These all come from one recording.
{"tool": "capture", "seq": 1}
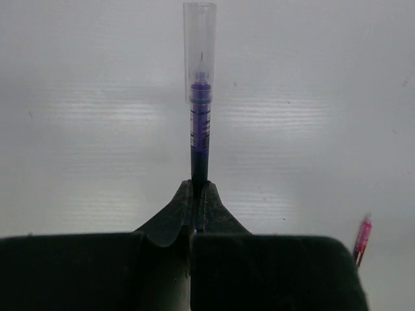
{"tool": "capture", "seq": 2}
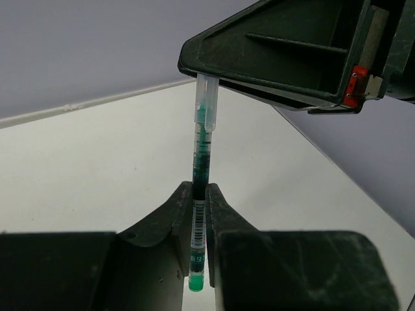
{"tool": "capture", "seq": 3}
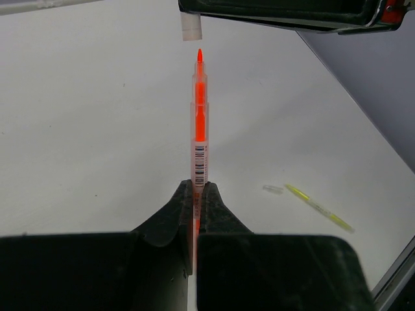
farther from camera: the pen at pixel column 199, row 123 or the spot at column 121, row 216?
the spot at column 121, row 216
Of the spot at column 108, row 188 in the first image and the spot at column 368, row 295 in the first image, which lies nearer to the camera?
the spot at column 108, row 188 in the first image
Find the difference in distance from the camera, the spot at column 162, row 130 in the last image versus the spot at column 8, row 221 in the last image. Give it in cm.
10.9 cm
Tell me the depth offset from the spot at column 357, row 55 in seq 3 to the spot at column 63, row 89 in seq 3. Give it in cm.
-20.2 cm
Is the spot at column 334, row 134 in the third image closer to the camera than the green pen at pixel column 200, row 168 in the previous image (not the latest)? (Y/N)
N
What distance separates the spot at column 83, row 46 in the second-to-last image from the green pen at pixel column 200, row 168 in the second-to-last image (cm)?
46.6 cm
